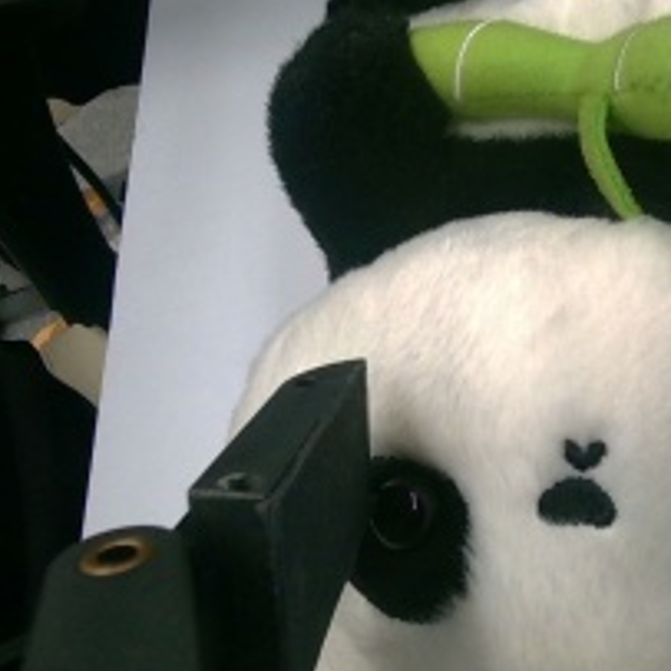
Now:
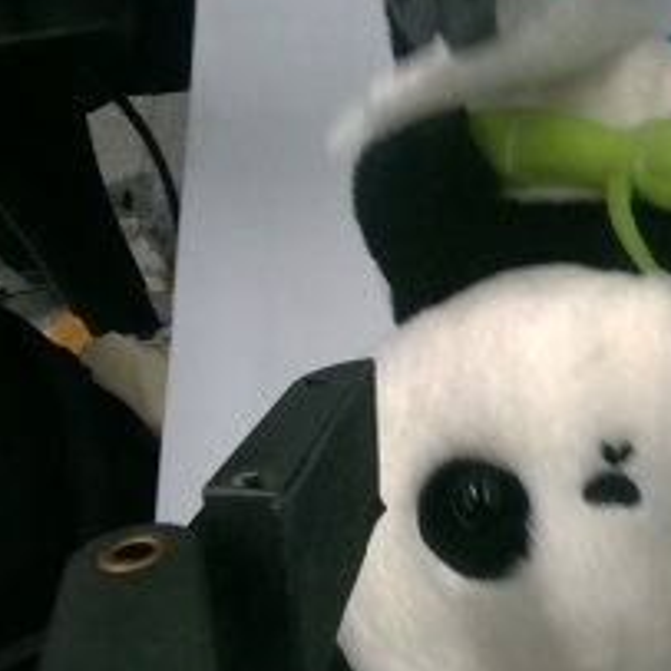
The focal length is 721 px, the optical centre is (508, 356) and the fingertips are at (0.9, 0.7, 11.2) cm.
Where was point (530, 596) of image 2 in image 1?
[467, 645]
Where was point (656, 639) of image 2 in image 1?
out of view
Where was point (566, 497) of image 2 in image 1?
[516, 513]
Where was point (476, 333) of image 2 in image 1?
[406, 295]
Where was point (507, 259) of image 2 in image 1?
[456, 209]
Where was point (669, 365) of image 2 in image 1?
[655, 334]
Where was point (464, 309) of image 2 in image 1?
[395, 266]
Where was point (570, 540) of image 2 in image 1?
[519, 570]
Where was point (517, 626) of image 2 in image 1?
out of view
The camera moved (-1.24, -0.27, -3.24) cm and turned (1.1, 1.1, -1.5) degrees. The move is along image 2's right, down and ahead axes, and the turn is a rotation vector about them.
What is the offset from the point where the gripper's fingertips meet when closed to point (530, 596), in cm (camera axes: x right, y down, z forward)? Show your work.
Match in image 1: (467, 645)
Lens distortion: small
With the camera's turn undone = (467, 645) rotated by (-1.1, -1.1, 1.5) degrees = (445, 660)
Parallax in x = 445 − 530 = -85 px
Pixels from centre = 445 − 508 = -63 px
Depth = (focal length × move right − pixels from centre × move ahead) / parallax = (721 × (-1.24) − (-63) × (-3.24)) / (-85) = (-894.04 − 204.12) / (-85) = -1098.16 / (-85) = 12.9 cm
Right of the camera = (x − centre x) × depth / focal length = (530 − 508) × 12.9 / 721 = 0.4 cm
Down from the camera = (y − centre y) × depth / focal length = (596 − 356) × 12.9 / 721 = 4.3 cm
From the fingertips = (right, down, depth) − fingertips = (0.4, 4.3, 12.9) − (0.9, 0.7, 11.2) = (-0.5, 3.6, 1.7) cm
Between the fingers? no
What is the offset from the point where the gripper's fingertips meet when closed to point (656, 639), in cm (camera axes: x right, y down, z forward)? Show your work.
Match in image 1: out of view, so can't triangulate
Depth by eye ≈ 12.8 cm
Right of the camera = (x − centre x) × depth / focal length = (656 − 508) × 12.8 / 721 = 2.6 cm
Down from the camera = (y − centre y) × depth / focal length = (639 − 356) × 12.8 / 721 = 5.0 cm
From the fingertips = (right, down, depth) − fingertips = (2.6, 5.0, 12.8) − (0.9, 0.7, 11.2) = (1.7, 4.3, 1.6) cm
Between the fingers? no
